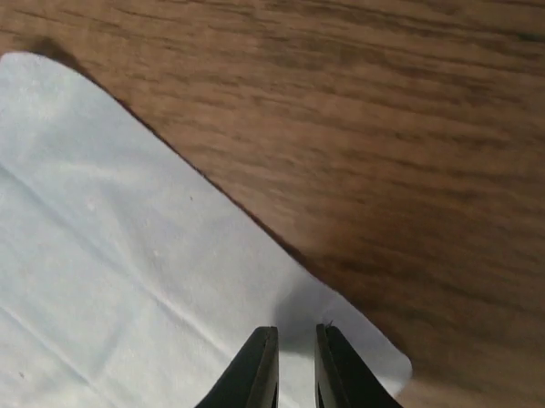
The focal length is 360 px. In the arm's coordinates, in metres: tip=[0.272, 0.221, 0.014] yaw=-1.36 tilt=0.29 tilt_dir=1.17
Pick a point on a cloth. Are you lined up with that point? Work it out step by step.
Cloth: pixel (138, 280)
Where the gripper would land: (298, 339)
Gap right in the image ≈ -0.049 m
Gap up in the image ≈ 0.013 m
Image right, in the arm's axes = (cos(yaw), sin(yaw)) = (cos(-1.36), sin(-1.36)) = (0.209, -0.978)
Image up, in the arm's axes = (-sin(yaw), cos(yaw)) = (0.978, 0.209)
Move = gap right * image right + gap up * image up = -0.049 * (0.209, -0.978) + 0.013 * (0.978, 0.209) = (0.002, 0.051) m
Goal = tip + move = (0.272, 0.221) + (0.002, 0.051) = (0.274, 0.272) m
Distance to move = sqrt(0.002^2 + 0.051^2) = 0.051 m
Lined up (within 0.02 m)? 0.051 >= 0.02, so no
